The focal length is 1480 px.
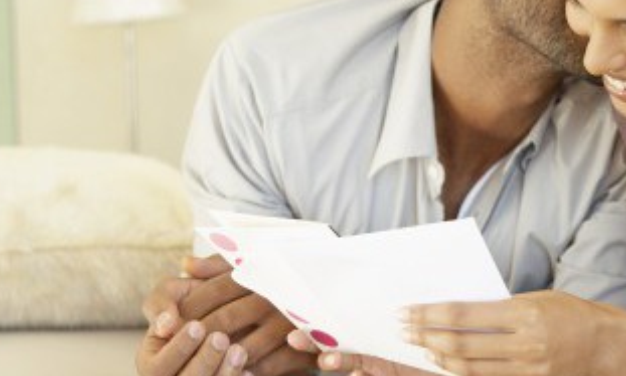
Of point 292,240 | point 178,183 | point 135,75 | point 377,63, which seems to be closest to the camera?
point 292,240

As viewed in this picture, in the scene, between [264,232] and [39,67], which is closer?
[264,232]

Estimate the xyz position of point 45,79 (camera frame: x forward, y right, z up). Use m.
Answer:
(4.66, -0.84, 0.34)

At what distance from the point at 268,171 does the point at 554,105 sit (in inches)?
15.3

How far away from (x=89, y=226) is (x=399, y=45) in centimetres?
54

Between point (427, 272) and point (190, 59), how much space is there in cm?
317

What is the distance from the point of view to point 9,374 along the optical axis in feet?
6.02

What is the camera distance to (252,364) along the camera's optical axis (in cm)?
160

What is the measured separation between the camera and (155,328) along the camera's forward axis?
5.26 feet

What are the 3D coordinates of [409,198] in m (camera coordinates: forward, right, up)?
(1.90, 0.12, -0.01)

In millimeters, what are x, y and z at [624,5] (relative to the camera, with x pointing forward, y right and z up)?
(1436, 304, 178)

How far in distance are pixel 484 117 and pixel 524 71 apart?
0.32 ft

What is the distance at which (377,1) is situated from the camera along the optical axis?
2006mm

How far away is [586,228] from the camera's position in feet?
6.13

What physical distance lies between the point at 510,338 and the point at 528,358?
0.09ft

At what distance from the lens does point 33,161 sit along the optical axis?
7.76ft

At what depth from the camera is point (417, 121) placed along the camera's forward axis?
1.87 m

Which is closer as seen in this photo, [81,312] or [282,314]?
[282,314]

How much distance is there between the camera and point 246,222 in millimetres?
1461

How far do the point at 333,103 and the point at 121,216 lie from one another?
445mm

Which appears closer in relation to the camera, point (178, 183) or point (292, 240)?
point (292, 240)

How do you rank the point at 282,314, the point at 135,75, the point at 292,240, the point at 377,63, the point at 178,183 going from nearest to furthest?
the point at 292,240 < the point at 282,314 < the point at 377,63 < the point at 178,183 < the point at 135,75

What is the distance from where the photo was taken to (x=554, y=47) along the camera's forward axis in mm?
1792
